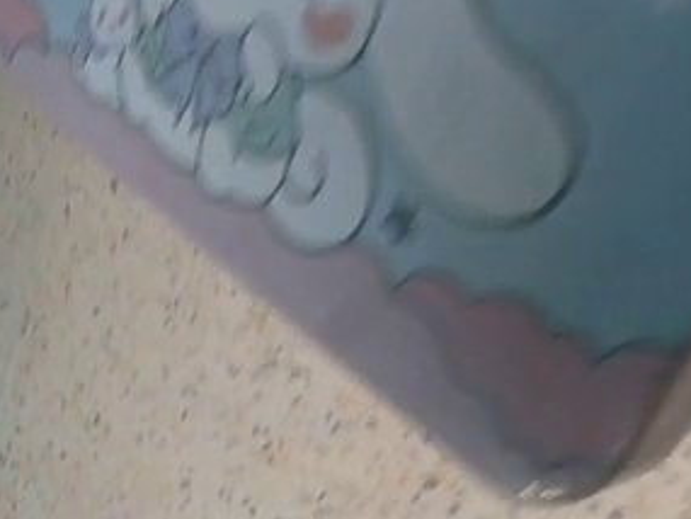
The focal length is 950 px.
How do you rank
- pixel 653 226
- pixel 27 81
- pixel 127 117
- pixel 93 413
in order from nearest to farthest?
pixel 653 226 < pixel 127 117 < pixel 27 81 < pixel 93 413

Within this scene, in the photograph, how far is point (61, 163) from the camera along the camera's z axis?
0.315 m

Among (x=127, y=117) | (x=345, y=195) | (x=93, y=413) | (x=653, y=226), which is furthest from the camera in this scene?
(x=93, y=413)

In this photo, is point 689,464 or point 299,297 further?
point 689,464

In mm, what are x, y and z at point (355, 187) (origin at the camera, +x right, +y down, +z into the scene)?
(1, -9, 124)

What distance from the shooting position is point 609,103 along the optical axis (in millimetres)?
99

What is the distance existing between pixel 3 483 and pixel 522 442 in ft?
0.949

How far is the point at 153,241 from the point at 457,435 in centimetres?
18.3

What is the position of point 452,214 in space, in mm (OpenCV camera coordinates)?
(13, -5, 113)

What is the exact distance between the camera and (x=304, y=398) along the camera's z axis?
9.37 inches

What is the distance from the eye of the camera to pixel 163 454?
27.9 centimetres

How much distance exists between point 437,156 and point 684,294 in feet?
0.114

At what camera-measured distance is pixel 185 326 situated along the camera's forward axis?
0.271 metres

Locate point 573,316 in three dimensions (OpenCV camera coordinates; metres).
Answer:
(0.025, 0.006, 0.102)

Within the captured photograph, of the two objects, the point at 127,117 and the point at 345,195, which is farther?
the point at 127,117

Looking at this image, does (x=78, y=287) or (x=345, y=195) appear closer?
(x=345, y=195)

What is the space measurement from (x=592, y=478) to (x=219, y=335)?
171 millimetres

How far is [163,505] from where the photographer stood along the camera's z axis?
28.0cm

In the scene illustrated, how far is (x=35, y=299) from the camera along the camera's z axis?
1.081 ft

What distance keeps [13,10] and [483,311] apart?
0.388ft

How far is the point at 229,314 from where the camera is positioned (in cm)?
25.7

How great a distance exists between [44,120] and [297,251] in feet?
0.711

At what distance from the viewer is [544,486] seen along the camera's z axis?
105 millimetres
